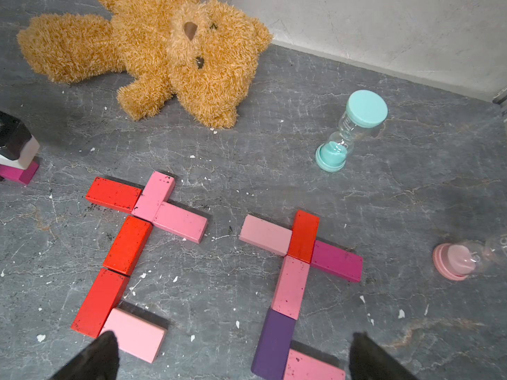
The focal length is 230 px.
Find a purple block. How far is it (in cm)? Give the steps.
Position in the image: (269, 363)
Endpoints: (258, 342), (289, 351)
Size in pixels = √((289 - 258)² + (351 - 342)²) = 32 px
Actual size ≈ 3.2 cm
Distance from the camera = focal length × actual size / size in pixels = 230 × 3.2 / 32 = 23.0 cm
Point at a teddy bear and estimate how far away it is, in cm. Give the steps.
Position in the image: (188, 47)
Endpoints: (19, 44), (256, 68)
Size in pixels = √((256 - 19)² + (68 - 44)²) = 238 px
Actual size ≈ 29.7 cm
Distance from the camera = focal length × actual size / size in pixels = 230 × 29.7 / 238 = 28.7 cm
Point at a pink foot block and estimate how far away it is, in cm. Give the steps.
Position in the image: (262, 234)
Endpoints: (242, 226), (289, 244)
Size in pixels = √((289 - 242)² + (244 - 226)²) = 50 px
Actual size ≈ 6.0 cm
Distance from the camera = focal length × actual size / size in pixels = 230 × 6.0 / 50 = 27.6 cm
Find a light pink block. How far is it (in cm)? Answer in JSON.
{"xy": [311, 375], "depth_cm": 23.6}
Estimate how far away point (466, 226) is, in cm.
32.5
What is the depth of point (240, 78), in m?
0.301
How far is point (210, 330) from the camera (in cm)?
25.7
